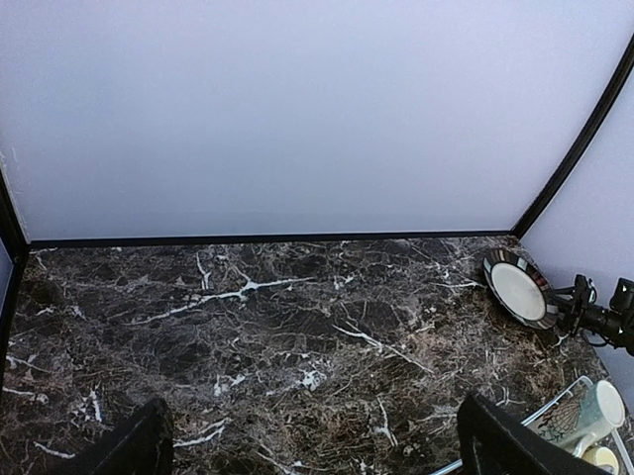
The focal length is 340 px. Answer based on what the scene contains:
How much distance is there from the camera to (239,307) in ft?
1.50

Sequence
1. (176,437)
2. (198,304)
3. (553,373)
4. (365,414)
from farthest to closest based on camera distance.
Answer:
(553,373) > (198,304) > (365,414) > (176,437)

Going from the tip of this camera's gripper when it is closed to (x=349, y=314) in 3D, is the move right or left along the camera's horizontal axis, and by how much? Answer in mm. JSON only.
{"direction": "right", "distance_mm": 58}

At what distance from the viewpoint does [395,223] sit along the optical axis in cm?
68.4

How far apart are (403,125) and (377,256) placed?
0.781ft

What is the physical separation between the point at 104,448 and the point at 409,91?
0.53 metres

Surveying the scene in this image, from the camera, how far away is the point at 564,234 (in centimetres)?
75.2

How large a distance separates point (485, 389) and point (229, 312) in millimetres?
414

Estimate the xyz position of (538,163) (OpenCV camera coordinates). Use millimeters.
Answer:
(569, -186, 697)

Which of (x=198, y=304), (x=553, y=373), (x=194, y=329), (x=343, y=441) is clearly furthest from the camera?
(x=553, y=373)

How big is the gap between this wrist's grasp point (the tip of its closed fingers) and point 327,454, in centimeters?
31.6

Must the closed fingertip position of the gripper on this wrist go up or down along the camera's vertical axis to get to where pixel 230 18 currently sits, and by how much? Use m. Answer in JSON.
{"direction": "up", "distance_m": 0.306}

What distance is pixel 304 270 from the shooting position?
54.0cm

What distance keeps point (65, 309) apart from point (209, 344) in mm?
206

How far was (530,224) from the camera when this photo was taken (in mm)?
849

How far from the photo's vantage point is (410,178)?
0.60 meters

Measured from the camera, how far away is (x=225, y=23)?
327 mm

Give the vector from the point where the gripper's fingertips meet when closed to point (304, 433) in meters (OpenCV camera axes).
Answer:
(-0.007, 0.173, 0.260)

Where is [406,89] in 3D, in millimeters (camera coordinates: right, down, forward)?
(147, -224, 463)

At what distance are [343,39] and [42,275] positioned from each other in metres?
0.53

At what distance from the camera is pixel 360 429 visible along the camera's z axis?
14.59 inches

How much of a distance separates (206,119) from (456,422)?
0.54 m

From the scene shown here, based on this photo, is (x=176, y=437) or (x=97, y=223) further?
(x=97, y=223)

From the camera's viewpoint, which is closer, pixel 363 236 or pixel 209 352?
pixel 209 352

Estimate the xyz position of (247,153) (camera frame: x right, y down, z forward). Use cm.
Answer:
(-8.8, -12.1, 46.9)

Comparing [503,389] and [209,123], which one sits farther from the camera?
[503,389]

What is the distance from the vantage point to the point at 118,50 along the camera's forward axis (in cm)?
30.6
